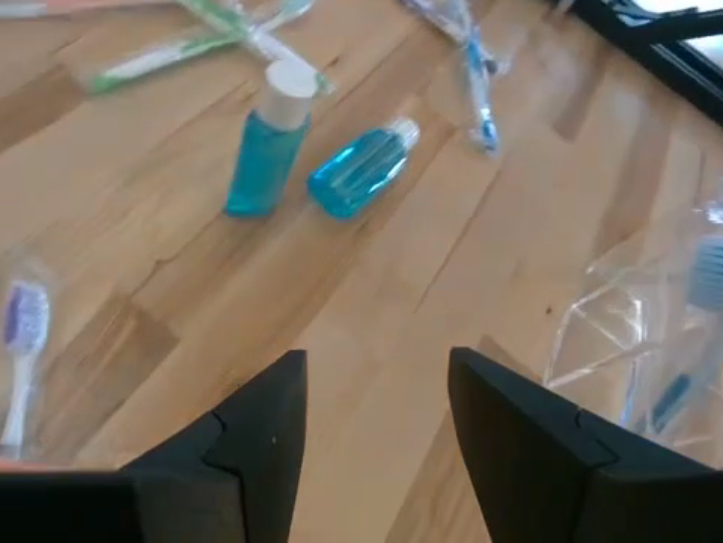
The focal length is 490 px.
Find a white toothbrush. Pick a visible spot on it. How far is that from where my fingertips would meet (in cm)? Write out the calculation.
Where the fingertips would meet: pixel (384, 361), depth ~ 11.0 cm
White toothbrush: pixel (29, 303), depth ~ 21.2 cm
Forward = object depth - fingertip depth = 21.2 - 11.0 = 10.2 cm
Right of the fingertips ~ -14.6 cm
Down from the fingertips ~ -0.7 cm
Distance = sqrt(forward**2 + right**2 + down**2) = sqrt(10.2**2 + (-14.6)**2 + (-0.7)**2) = 17.8 cm
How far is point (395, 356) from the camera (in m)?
0.267
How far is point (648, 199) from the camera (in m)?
0.422
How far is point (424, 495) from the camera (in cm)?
23.8
